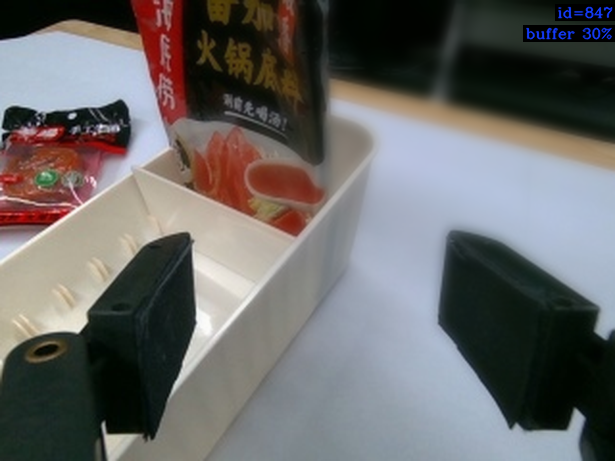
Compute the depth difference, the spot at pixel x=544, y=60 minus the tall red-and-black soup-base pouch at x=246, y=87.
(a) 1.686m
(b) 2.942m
(a) 1.686m
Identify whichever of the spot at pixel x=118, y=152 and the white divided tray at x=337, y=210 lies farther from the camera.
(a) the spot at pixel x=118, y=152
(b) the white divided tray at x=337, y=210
(a) the spot at pixel x=118, y=152
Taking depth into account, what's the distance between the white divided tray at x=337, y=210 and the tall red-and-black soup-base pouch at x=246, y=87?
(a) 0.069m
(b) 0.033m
(a) 0.069m
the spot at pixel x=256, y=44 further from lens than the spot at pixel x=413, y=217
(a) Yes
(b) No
(b) No
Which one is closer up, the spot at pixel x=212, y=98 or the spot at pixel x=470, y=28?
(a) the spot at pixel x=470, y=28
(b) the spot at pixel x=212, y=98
(b) the spot at pixel x=212, y=98
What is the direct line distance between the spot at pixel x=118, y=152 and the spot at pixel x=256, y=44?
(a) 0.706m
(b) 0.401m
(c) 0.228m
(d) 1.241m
(c) 0.228m
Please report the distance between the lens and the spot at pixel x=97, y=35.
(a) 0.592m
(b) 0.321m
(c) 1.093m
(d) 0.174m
(a) 0.592m
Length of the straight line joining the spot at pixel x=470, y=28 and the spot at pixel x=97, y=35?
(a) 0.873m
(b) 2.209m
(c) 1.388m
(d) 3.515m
(c) 1.388m
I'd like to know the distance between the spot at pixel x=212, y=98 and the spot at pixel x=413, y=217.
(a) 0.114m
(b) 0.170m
(b) 0.170m
